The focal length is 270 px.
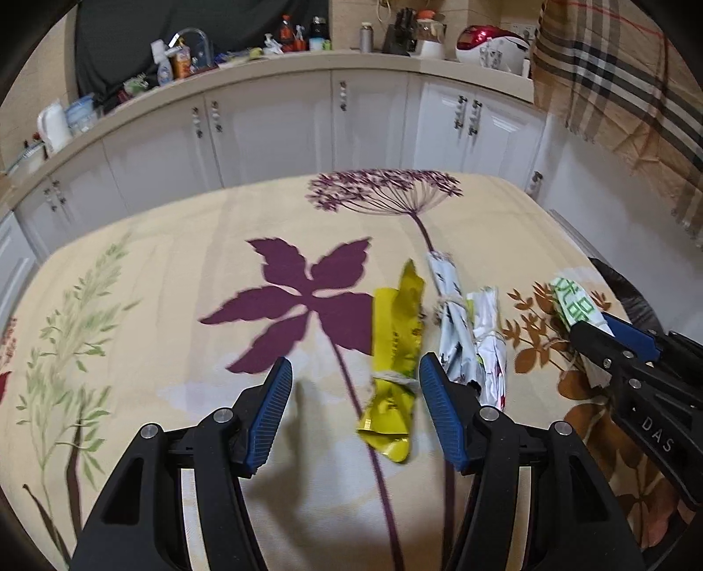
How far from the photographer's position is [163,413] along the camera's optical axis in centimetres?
11.0

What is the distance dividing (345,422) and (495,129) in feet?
2.579

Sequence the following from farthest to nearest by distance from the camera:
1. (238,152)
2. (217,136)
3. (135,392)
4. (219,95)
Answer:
(238,152) → (217,136) → (219,95) → (135,392)

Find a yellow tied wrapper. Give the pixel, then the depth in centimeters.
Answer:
[395,351], 11.8 centimeters

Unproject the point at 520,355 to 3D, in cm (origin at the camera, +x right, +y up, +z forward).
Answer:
(9.9, -3.6, 13.7)

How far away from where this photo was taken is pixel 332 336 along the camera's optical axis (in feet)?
0.483

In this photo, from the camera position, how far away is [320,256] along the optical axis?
0.190 meters

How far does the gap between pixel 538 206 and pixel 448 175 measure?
116mm

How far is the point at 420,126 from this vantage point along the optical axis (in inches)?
35.06

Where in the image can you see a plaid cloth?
(615, 88)

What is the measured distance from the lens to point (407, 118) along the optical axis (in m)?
0.880

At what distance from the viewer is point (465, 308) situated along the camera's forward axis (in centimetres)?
14.6

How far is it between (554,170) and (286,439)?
689mm

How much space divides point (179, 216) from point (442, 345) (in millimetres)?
279

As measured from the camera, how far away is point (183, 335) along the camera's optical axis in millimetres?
143

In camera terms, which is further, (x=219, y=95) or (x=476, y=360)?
(x=219, y=95)

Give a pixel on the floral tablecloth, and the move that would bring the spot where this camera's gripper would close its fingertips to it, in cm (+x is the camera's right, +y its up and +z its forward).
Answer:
(175, 307), offset (-12.5, 2.6, 2.7)

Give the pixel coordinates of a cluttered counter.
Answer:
(281, 61)

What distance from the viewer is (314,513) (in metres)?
0.087

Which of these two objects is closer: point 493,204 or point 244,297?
point 244,297

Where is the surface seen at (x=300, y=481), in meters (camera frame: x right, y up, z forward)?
(-0.024, -0.082, 0.097)
